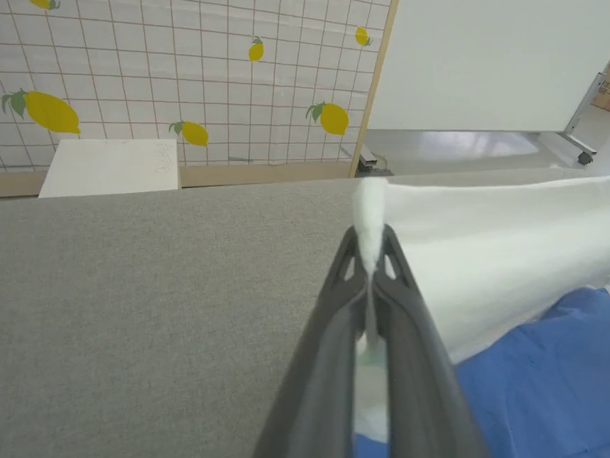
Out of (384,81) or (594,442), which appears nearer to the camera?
(594,442)

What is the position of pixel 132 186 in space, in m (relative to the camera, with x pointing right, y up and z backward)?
(-0.320, 0.082, -0.696)

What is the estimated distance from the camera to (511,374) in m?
0.240

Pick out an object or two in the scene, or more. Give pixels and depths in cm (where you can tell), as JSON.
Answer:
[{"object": "white board", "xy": [513, 40], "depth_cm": 105.7}, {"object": "lemon-patterned panel", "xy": [151, 62], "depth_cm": 71.2}, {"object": "white garment", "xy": [527, 252]}]

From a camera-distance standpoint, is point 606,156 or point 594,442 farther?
point 606,156

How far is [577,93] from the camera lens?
1310 mm

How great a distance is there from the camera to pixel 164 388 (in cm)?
23.1

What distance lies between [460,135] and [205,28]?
1.148m

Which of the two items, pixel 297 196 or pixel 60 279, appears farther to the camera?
pixel 297 196

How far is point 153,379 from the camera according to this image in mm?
234

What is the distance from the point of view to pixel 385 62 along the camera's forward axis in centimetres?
100.7

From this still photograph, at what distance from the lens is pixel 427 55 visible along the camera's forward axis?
102.2cm

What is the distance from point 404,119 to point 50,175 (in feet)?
3.242

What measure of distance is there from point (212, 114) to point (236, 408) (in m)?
0.720

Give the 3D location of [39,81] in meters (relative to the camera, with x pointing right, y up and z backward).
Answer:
(-0.493, 0.276, -0.690)

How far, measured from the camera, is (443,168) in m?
1.208

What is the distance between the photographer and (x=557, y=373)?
0.245 meters

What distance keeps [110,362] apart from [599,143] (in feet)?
7.336
